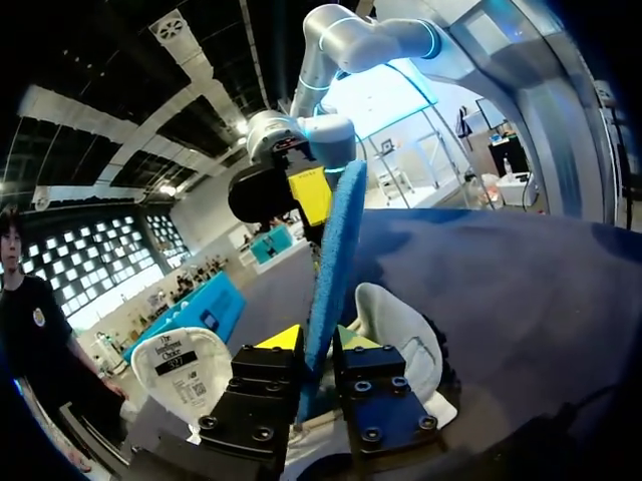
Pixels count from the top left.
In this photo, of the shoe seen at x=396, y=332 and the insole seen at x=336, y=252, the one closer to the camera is the insole.
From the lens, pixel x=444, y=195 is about nine feet away.
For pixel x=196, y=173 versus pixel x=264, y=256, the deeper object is pixel x=196, y=173.
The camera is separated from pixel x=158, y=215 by twenty-two feet.
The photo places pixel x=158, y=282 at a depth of twenty feet.
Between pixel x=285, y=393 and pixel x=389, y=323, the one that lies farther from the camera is pixel x=389, y=323.
